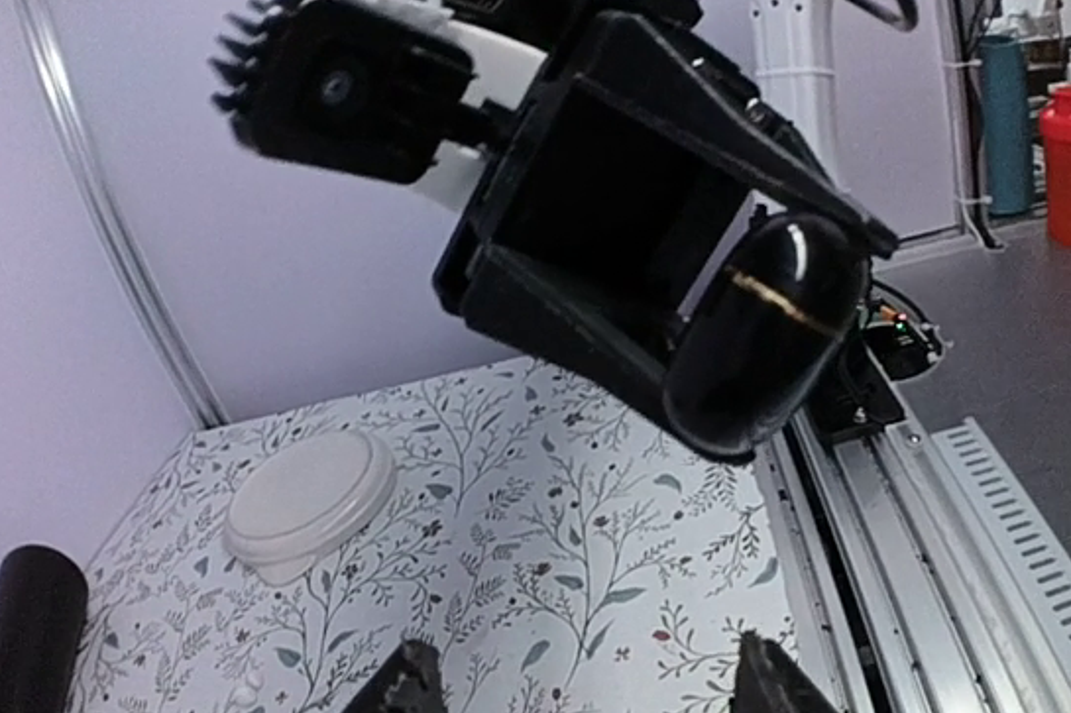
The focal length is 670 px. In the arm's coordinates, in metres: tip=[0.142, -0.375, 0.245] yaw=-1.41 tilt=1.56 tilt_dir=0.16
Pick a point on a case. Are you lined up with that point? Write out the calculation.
Case: pixel (769, 330)
Going straight down, the gripper lands: below the picture
Error right in the picture ≈ 0.038 m
Error up in the picture ≈ 0.026 m
Picture right, in the arm's axes = (cos(yaw), sin(yaw)) = (cos(-1.41), sin(-1.41)) = (0.160, -0.987)
Picture up, in the arm's axes = (-sin(yaw), cos(yaw)) = (0.987, 0.160)
Move = error right * picture right + error up * picture up = 0.038 * (0.160, -0.987) + 0.026 * (0.987, 0.160) = (0.032, -0.033) m
Goal = tip + move = (0.142, -0.375) + (0.032, -0.033) = (0.174, -0.408) m
Distance to move = sqrt(0.032^2 + (-0.033)^2) = 0.046 m
Lined up (within 0.02 m)? 0.046 >= 0.02, so no
